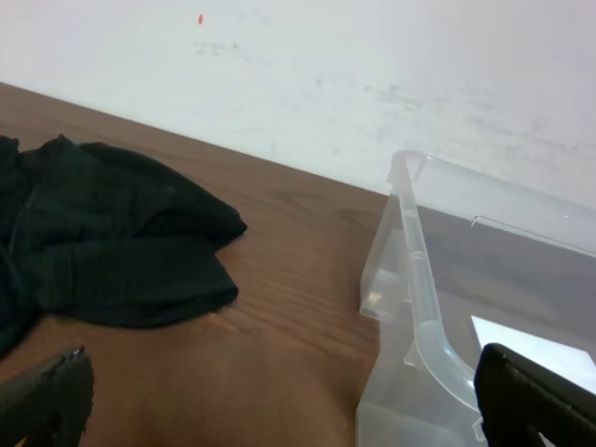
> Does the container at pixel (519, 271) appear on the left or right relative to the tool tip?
right
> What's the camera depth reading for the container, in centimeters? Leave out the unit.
39.6
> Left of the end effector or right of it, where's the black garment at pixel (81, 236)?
left
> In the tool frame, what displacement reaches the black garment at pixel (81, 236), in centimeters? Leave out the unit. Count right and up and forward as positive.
[-13.8, -6.1, 18.1]
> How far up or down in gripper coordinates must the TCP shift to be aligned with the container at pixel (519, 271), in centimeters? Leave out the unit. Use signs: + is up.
-14.3
